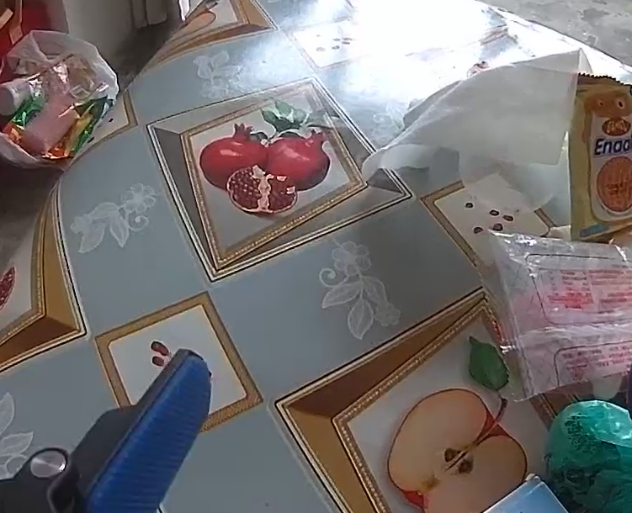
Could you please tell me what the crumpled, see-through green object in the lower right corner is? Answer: It looks like a crumpled green plastic bag.
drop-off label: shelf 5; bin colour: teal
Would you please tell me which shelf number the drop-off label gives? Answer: Shelf 5
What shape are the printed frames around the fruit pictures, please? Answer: The printed frames are four-sided, like squares or rectangles.
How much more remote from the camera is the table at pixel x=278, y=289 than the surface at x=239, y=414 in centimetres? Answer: Approximately 3.9 centimetres.
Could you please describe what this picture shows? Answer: A table with a shiny fruit-patterned cover has plastic bags and food packaging along its edges, with a blue and black gripper finger reaching in from the lower left.
